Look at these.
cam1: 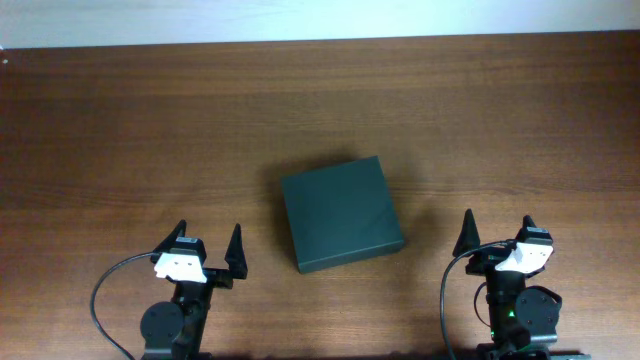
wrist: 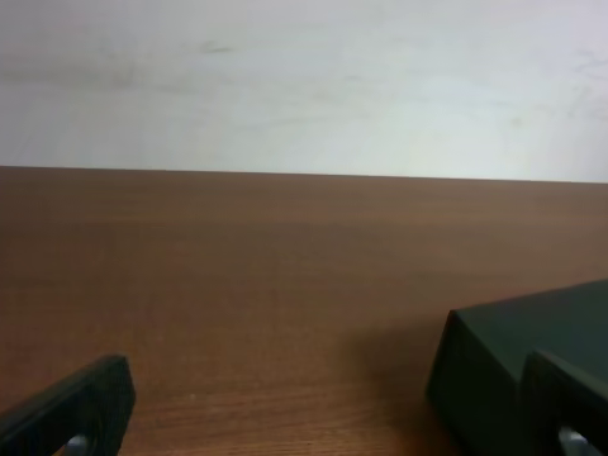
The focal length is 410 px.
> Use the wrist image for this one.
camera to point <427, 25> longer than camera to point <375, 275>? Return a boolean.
true
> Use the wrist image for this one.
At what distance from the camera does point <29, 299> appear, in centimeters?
about 36.3 cm
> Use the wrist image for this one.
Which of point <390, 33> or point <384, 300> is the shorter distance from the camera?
point <384, 300>
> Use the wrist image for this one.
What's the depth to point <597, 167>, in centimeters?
about 67.7 cm
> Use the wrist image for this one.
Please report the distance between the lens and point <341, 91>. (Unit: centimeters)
about 57.9 cm
